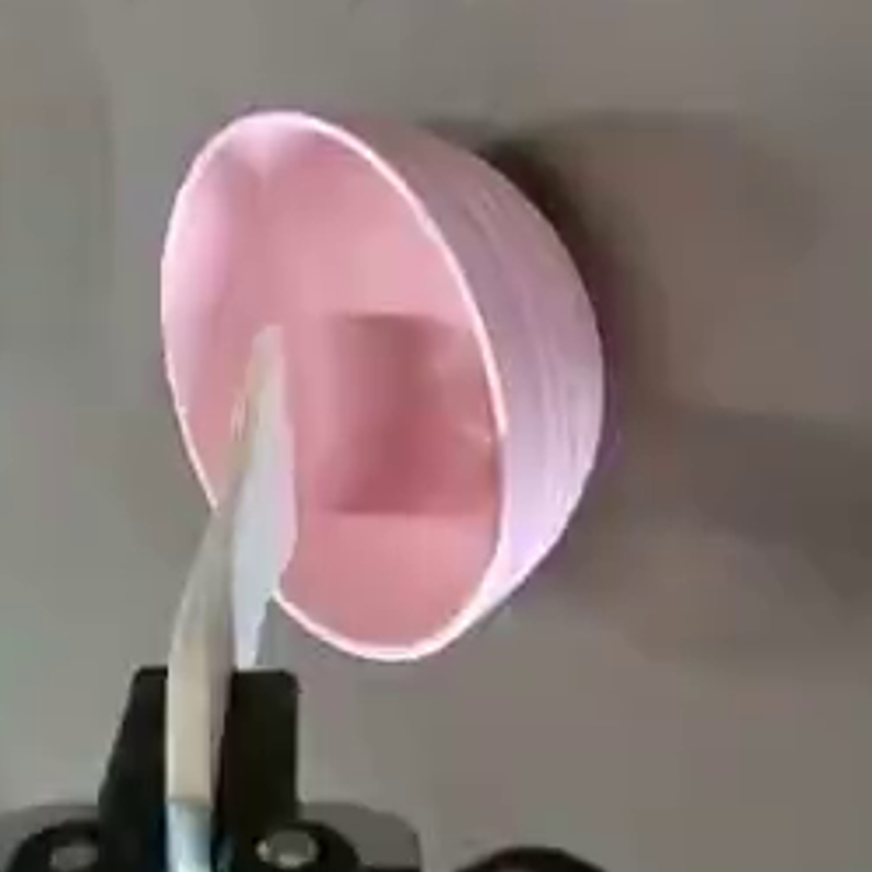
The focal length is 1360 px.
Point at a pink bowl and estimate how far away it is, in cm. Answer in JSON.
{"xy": [421, 295], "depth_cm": 32.6}
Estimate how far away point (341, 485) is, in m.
0.334
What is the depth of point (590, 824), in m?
0.331
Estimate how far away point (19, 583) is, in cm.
61.6
